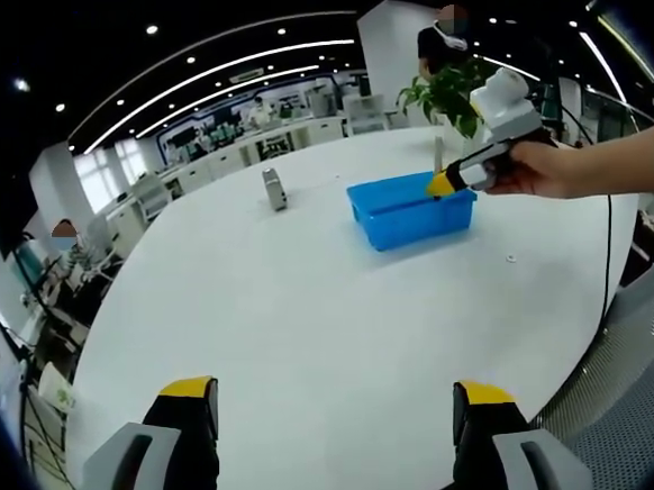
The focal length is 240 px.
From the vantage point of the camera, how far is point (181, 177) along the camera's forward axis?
227.1 centimetres

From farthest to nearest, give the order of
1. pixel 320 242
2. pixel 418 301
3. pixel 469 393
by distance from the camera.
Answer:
pixel 320 242
pixel 418 301
pixel 469 393

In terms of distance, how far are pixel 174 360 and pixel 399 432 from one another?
0.258 m

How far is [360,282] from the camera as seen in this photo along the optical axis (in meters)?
0.267

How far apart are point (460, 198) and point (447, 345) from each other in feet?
0.660

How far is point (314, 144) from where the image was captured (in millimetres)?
2559

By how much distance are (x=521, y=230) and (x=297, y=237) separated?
36.2 centimetres

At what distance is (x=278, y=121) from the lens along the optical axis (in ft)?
13.576

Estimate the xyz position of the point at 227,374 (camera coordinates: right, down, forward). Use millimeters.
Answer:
(-102, 127, 198)

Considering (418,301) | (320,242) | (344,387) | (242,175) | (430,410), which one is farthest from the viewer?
(242,175)

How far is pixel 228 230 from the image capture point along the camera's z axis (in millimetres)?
470

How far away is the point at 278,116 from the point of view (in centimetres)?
452.0

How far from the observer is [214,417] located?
0.238 ft

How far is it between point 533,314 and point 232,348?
324 mm

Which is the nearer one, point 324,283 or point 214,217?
point 324,283

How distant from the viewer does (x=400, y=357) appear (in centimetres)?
18.0

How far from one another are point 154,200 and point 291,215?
8.855 ft

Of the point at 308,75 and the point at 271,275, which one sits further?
the point at 308,75

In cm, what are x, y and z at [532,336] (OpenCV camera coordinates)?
(19.5, 8.2, 15.0)

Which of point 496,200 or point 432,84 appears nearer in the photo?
point 496,200

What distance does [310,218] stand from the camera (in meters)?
0.424

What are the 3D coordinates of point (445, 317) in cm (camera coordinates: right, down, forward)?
(11.5, 6.8, 20.1)

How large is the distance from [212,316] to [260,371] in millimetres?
116
